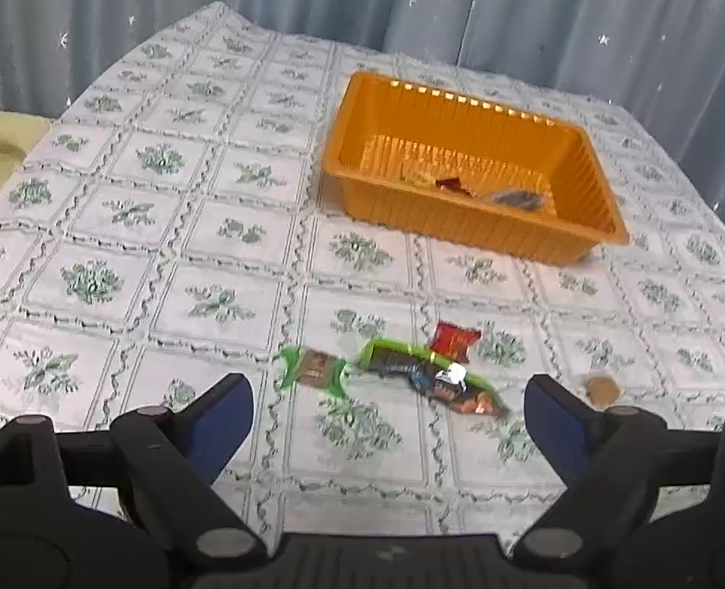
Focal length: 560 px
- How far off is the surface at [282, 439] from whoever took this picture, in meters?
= 0.323
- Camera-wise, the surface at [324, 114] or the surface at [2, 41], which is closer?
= surface at [324, 114]
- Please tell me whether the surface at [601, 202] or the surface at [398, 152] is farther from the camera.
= surface at [398, 152]
